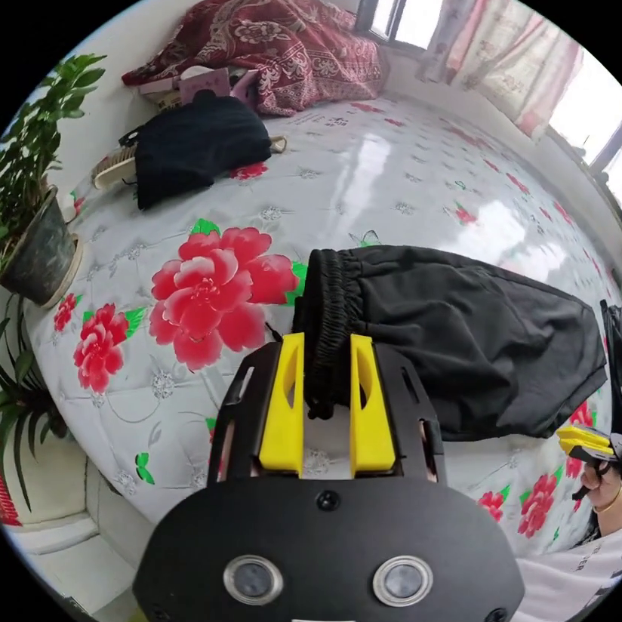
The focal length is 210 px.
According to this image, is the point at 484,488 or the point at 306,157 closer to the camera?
the point at 484,488

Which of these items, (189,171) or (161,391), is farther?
(189,171)

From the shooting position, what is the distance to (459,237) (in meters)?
0.318

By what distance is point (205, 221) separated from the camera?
0.296m

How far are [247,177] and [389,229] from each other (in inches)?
10.57

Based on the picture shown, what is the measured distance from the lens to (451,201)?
1.211ft

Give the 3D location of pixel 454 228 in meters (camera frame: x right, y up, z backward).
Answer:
(0.262, 0.163, -0.327)

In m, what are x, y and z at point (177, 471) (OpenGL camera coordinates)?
(-0.144, -0.158, -0.156)

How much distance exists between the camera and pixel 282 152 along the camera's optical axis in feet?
1.295

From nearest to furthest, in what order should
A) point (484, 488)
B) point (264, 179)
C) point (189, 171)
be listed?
point (484, 488) → point (189, 171) → point (264, 179)

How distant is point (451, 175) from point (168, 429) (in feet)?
2.490

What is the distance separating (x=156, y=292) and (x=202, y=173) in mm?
205

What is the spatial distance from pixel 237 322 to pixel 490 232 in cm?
51.0

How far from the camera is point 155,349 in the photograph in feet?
0.704

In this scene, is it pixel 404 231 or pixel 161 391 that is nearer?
pixel 161 391

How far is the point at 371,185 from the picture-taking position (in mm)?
355

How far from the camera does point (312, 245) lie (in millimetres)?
279

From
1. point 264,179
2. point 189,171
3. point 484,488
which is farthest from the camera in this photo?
point 264,179

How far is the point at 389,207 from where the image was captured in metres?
0.330

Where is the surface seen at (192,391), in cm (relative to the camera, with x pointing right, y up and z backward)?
(-12.8, -8.0, -19.7)

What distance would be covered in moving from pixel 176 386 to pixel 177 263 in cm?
16.4

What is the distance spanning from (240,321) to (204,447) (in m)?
0.139

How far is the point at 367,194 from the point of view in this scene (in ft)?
1.117
